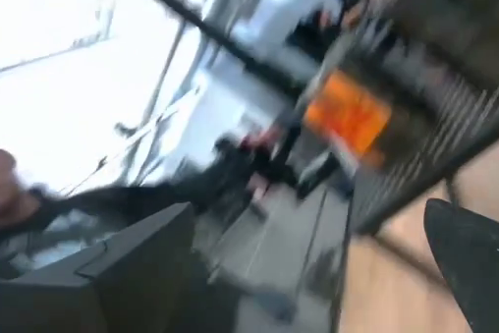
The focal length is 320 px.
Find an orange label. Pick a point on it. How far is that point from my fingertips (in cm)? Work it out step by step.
Where the fingertips would meet: at (313, 212), depth ≈ 10.9 cm
Orange label: at (347, 112), depth ≈ 23.0 cm
Ahead = object depth - fingertip depth = 23.0 - 10.9 = 12.1 cm
Right of the fingertips ≈ 3.6 cm
Down from the fingertips ≈ -5.1 cm
Distance = √(ahead² + right² + down²) = √(12.1² + 3.6² + (-5.1)²) = 13.6 cm
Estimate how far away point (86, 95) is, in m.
3.377
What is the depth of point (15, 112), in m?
2.978
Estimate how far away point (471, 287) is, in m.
0.083
